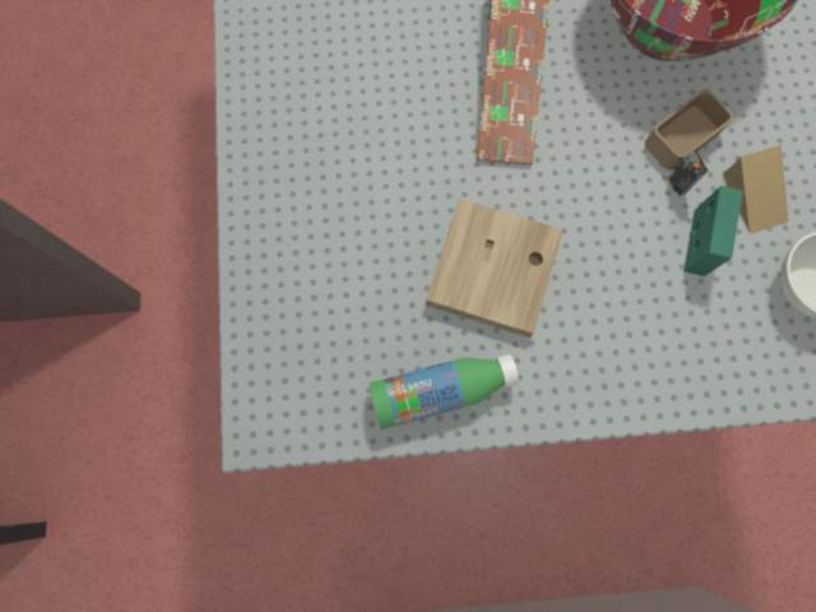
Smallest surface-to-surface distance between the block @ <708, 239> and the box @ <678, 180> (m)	0.020
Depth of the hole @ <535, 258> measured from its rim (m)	0.017
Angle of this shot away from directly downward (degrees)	14
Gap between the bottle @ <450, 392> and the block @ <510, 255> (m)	0.028
